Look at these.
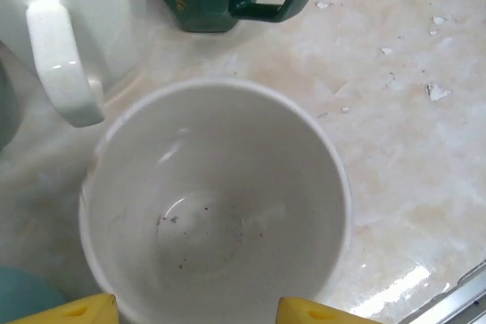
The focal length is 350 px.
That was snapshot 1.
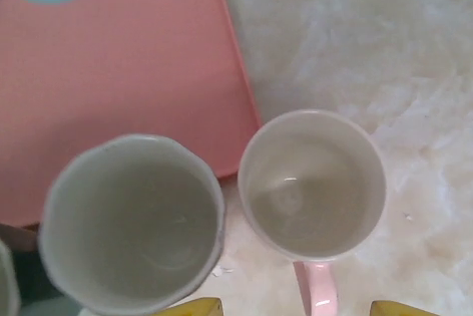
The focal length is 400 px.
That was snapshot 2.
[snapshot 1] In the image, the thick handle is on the left.
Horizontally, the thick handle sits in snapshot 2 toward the right.
